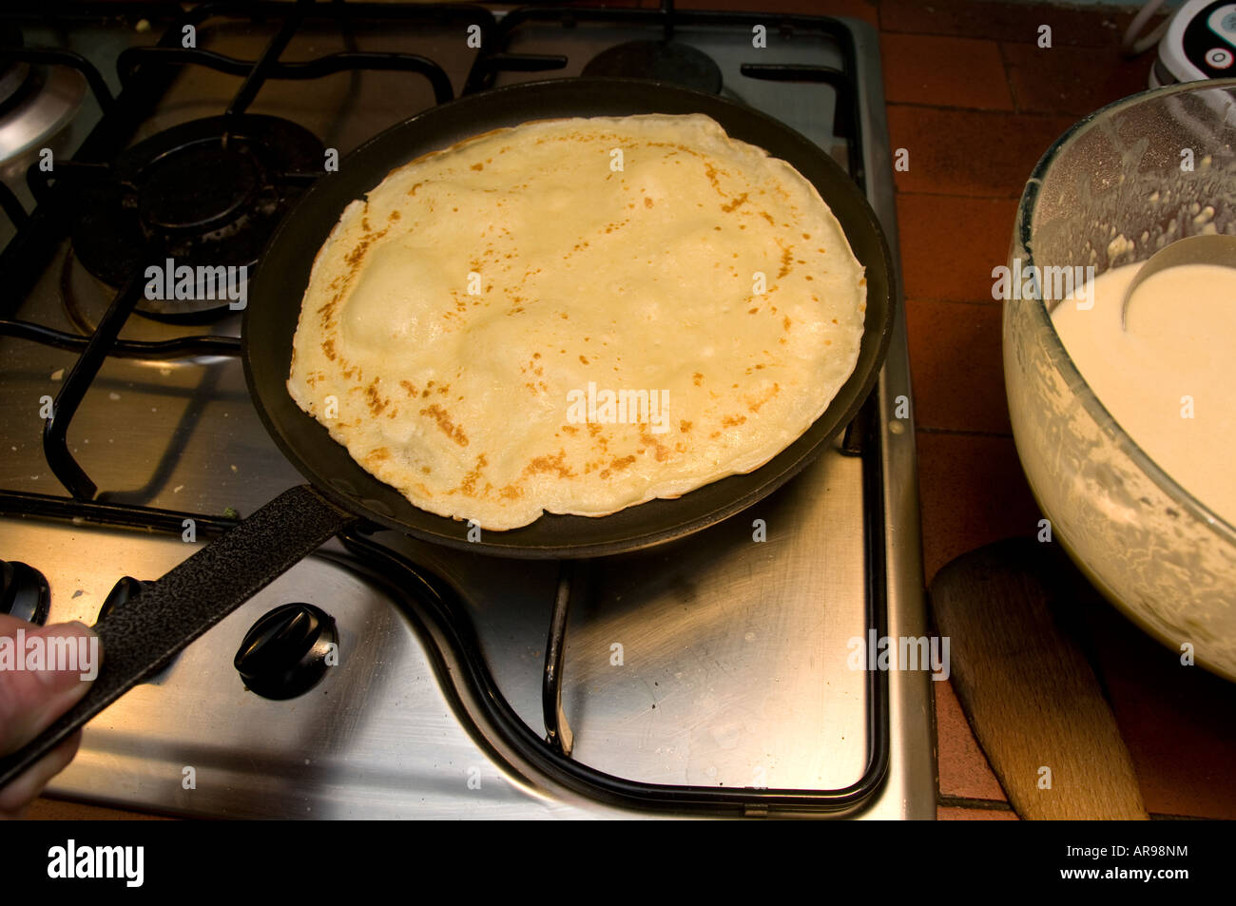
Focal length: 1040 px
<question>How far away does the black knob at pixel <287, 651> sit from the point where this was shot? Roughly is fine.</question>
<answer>about 35cm</answer>
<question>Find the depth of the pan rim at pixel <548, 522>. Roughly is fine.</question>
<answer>about 37cm</answer>
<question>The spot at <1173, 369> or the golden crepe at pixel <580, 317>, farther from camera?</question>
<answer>the golden crepe at pixel <580, 317></answer>
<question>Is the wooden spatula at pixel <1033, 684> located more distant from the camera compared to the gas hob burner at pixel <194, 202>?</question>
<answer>no</answer>
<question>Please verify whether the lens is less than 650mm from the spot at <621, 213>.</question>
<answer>yes</answer>
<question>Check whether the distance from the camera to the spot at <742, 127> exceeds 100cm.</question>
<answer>no</answer>
